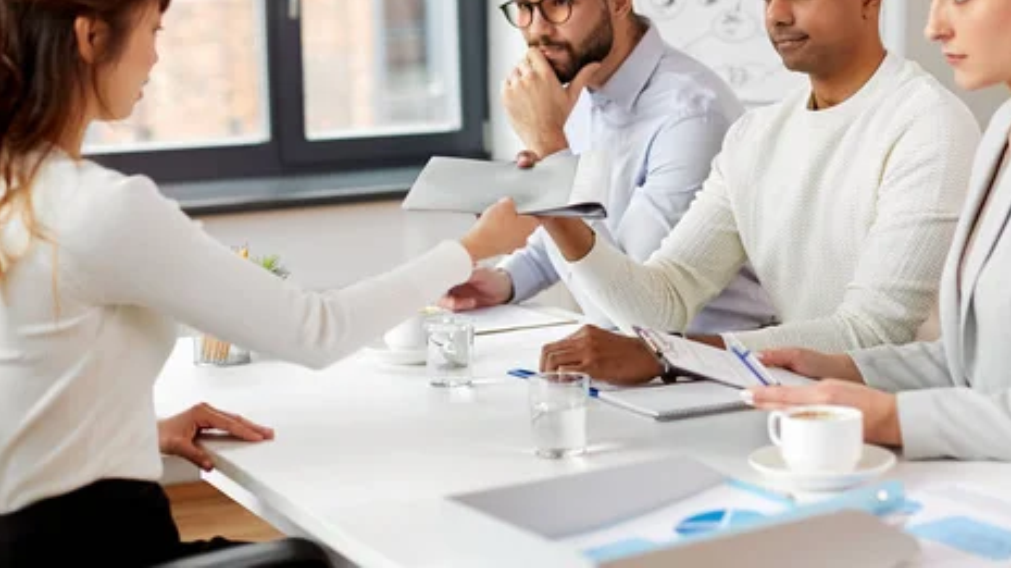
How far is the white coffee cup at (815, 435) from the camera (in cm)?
165.9
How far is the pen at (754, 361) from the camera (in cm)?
202.5
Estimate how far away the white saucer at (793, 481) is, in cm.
166.8
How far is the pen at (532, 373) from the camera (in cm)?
234.2
